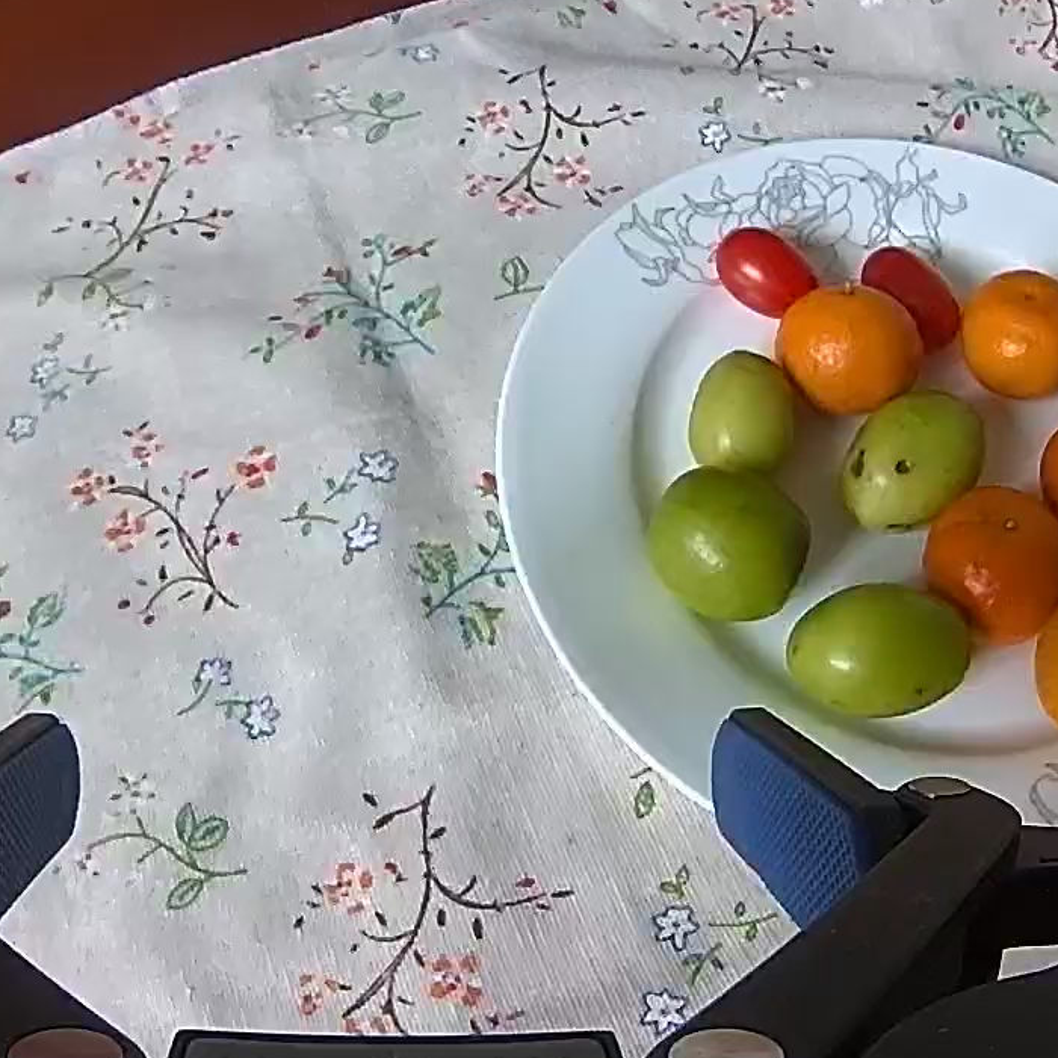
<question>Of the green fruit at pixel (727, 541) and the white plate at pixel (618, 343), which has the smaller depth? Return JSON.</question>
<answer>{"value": "green fruit"}</answer>
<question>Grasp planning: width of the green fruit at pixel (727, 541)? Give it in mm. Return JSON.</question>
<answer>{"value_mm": 32}</answer>
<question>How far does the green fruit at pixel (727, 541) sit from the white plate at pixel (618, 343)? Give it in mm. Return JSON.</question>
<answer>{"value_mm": 71}</answer>
